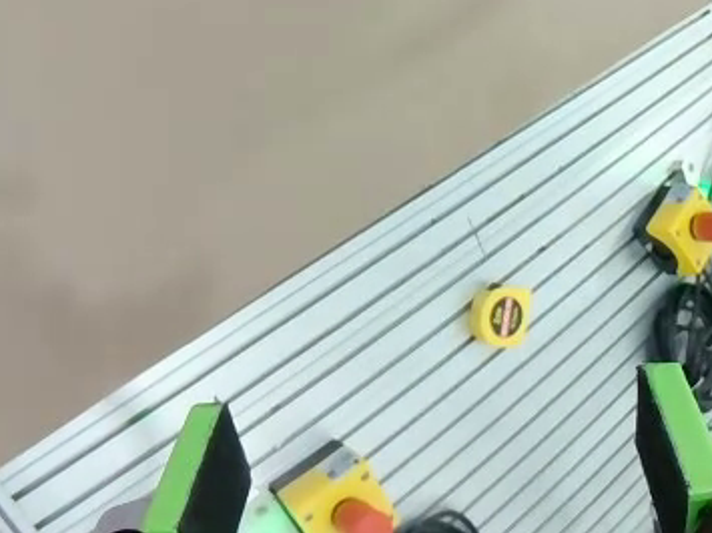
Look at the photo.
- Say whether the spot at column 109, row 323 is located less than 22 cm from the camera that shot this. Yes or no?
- no
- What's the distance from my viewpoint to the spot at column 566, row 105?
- Somewhere near 72.5 cm.
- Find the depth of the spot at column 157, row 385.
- Maybe 56.5 cm.
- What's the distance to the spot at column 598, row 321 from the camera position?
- 77.6 cm from the camera.
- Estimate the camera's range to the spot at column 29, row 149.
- 37.4 cm from the camera.
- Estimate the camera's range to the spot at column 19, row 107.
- 36.9 cm.
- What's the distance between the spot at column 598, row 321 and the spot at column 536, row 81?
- Straight line: 34.5 cm.
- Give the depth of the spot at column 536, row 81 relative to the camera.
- Roughly 53.1 cm.
